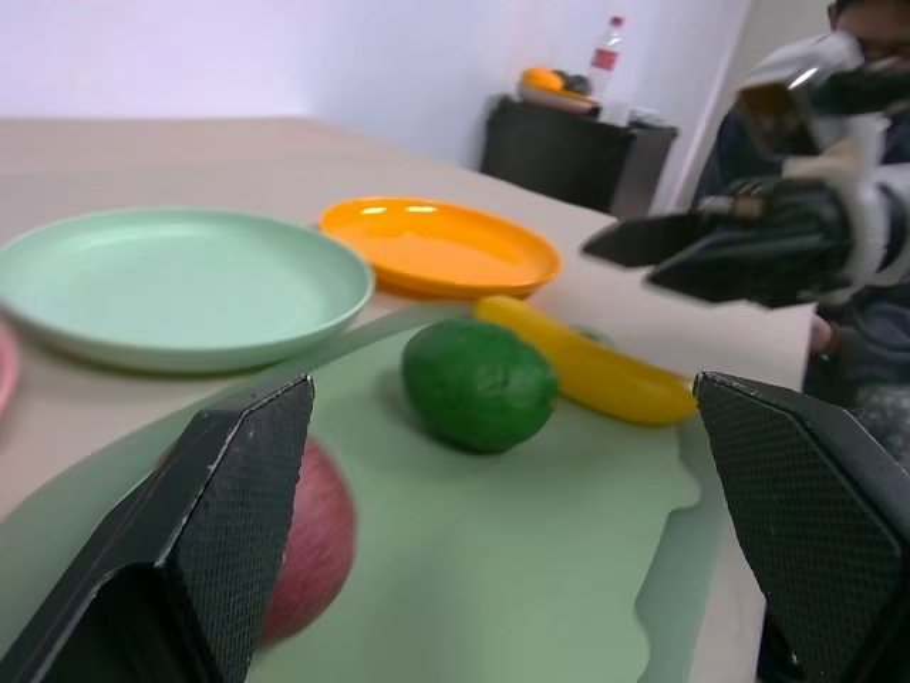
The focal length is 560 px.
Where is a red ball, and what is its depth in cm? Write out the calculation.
Location: (320, 539)
Edges: (299, 631), (337, 469)
Span in pixels = sqrt((337 - 299)^2 + (631 - 469)^2) = 166 px
True span: about 4.1 cm
Depth = focal length * true span / span in pixels = 560 * 4.1 / 166 = 13.8 cm
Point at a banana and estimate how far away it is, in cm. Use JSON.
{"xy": [612, 383], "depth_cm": 28.8}
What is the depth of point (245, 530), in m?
0.071
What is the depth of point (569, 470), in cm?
24.8
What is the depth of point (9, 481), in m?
0.194
